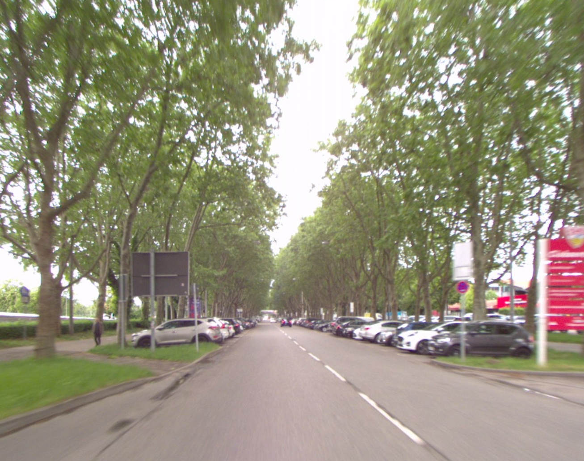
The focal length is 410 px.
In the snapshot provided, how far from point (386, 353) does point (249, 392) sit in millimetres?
11429

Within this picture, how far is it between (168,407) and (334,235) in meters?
38.2

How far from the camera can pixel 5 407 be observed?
5.62 meters

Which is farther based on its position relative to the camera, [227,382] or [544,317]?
[544,317]

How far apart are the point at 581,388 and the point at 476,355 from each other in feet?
18.2

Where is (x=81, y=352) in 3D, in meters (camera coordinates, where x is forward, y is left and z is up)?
(18.87, 10.49, -5.95)

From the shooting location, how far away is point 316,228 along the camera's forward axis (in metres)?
47.4

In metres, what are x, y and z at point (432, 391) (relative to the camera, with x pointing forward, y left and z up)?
(8.81, -3.17, -3.61)

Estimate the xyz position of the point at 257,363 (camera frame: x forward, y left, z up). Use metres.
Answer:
(13.88, 1.27, -4.72)

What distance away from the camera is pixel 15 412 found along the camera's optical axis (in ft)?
18.3

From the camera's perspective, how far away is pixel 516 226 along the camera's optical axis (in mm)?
39501

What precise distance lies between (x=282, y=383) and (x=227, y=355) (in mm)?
7490

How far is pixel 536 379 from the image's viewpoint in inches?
416

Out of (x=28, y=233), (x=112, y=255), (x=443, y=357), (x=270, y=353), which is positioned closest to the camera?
(x=443, y=357)

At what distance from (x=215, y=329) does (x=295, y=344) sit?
6.30 metres

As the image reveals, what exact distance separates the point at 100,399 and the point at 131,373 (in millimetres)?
3188

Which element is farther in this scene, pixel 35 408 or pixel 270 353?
pixel 270 353

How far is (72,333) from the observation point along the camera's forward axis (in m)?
28.3

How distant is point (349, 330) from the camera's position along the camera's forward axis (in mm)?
29635

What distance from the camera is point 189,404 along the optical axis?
7.37 metres

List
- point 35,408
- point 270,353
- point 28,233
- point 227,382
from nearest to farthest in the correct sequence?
point 35,408, point 227,382, point 270,353, point 28,233

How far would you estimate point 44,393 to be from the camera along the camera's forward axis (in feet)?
22.3

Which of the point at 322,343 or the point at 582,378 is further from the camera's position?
the point at 322,343
